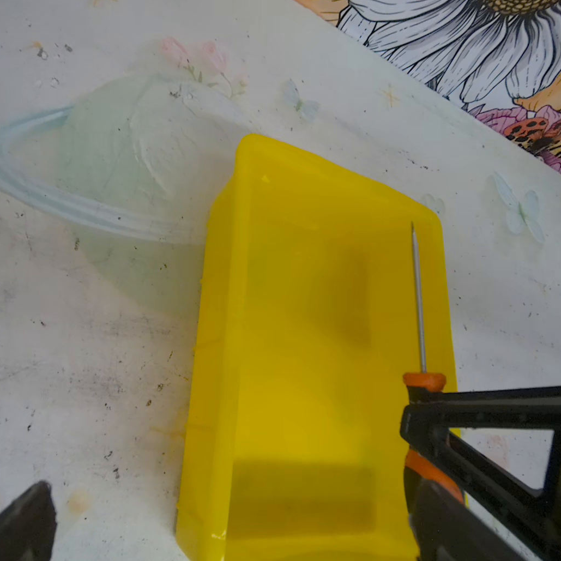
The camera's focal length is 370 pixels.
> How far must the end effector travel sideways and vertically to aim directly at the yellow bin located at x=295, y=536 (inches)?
right by 1.6 / down by 6.3
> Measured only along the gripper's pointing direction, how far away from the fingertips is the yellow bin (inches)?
3.7
